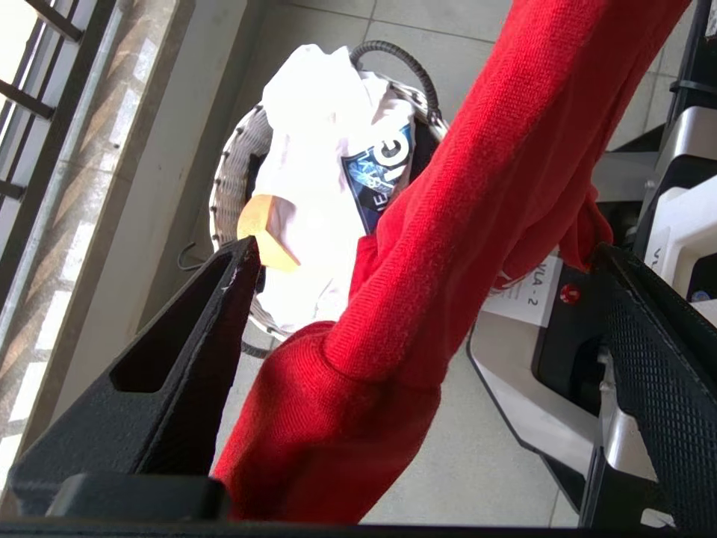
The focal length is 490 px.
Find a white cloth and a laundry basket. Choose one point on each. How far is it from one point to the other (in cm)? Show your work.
White cloth: pixel (337, 113), depth ~ 64.8 cm
Laundry basket: pixel (248, 144), depth ~ 70.9 cm
Gap in the image plane ~ 13.8 cm
Depth gap = 70.9 - 64.8 = 6.1 cm
Distance = sqrt(gap in the image plane**2 + depth gap**2) = sqrt(13.8**2 + 6.1**2) = 15.1 cm
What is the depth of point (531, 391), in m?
0.686
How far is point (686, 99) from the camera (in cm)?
49.3
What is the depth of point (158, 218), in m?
0.928
